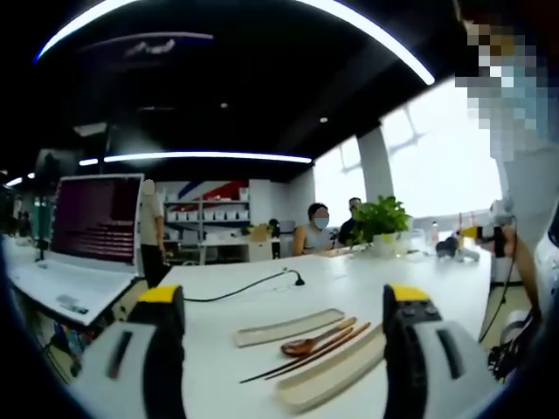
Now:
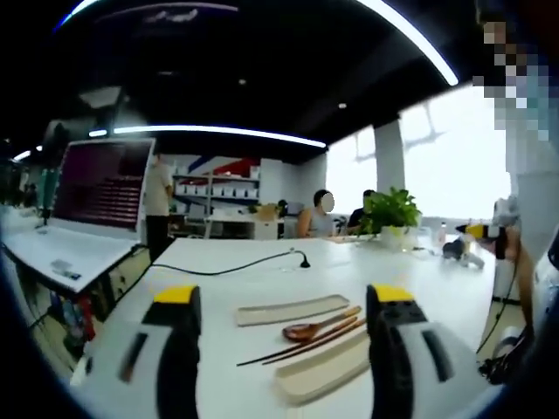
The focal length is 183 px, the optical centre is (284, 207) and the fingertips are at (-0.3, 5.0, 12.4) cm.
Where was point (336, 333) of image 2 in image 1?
[333, 345]
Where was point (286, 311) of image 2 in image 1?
[283, 329]
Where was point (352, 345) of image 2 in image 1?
[349, 354]
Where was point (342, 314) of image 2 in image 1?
[337, 327]
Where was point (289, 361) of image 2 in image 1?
[289, 375]
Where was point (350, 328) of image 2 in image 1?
[346, 339]
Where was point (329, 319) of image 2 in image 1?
[325, 332]
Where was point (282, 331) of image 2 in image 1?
[280, 348]
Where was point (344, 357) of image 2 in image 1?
[341, 366]
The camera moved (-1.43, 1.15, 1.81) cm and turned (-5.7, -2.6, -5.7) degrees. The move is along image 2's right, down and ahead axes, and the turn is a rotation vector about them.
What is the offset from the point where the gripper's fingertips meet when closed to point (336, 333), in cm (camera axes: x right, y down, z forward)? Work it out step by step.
Match in image 1: (333, 345)
Lens distortion: too large to triangulate
Estimated depth ≈ 24.1 cm
Right of the camera ≈ 8.5 cm
Down from the camera ≈ 21.0 cm
From the fingertips = (right, down, depth) - fingertips = (8.5, 21.0, 24.1) - (-0.3, 5.0, 12.4) = (8.8, 16.0, 11.7) cm
If I closed now, would that point be between the fingertips? no
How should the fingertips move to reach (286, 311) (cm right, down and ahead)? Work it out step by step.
Match in image 1: (283, 329)
Lens distortion: too large to triangulate
Estimated depth ≈ 32.5 cm
Right of the camera ≈ 0.2 cm
Down from the camera ≈ 20.8 cm
From the fingertips = (right, down, depth) - fingertips = (0.2, 20.8, 32.5) - (-0.3, 5.0, 12.4) = (0.5, 15.8, 20.1) cm
If I closed now, would that point be between the fingertips? no
